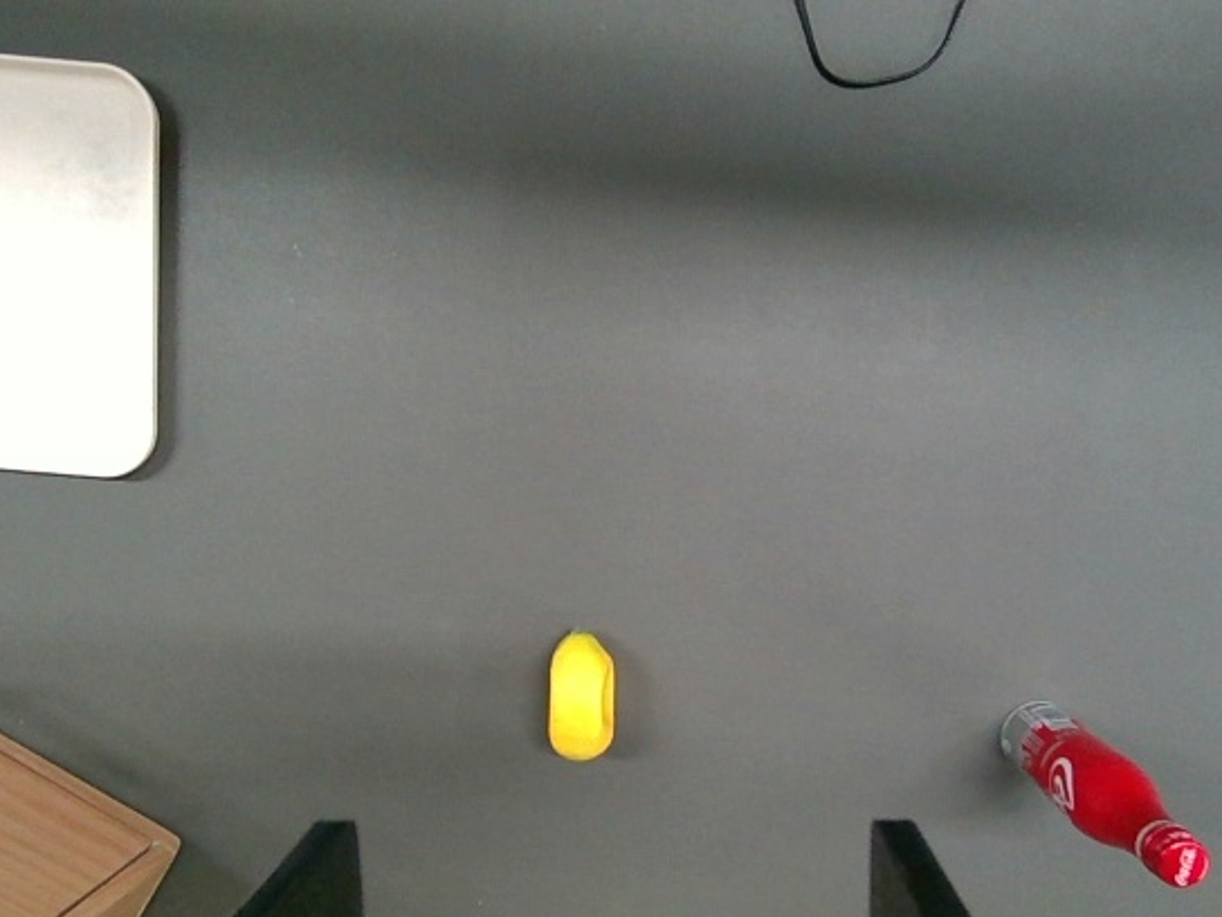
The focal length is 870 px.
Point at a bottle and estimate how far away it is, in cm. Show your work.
Position in the image: (1110, 799)
Opposite edges: (1077, 825), (1137, 765)
Apparent span = sqrt((1137 - 1077)^2 + (825 - 765)^2) = 85 px
Actual span: about 5.1 cm
Distance = focal length * actual span / apparent span = 870 * 5.1 / 85 = 52.2 cm
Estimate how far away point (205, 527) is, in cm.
59.3
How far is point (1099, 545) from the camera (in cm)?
59.8
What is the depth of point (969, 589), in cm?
60.1
